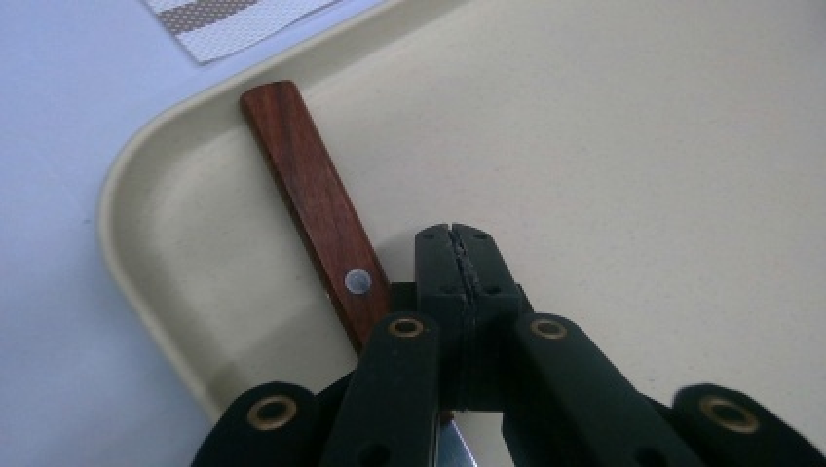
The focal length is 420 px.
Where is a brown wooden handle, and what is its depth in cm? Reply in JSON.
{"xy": [302, 170], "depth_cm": 11.2}
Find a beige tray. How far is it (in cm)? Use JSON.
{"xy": [600, 131], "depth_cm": 14.4}
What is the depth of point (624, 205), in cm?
13.5
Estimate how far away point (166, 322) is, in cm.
9.2
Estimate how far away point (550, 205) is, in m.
0.13
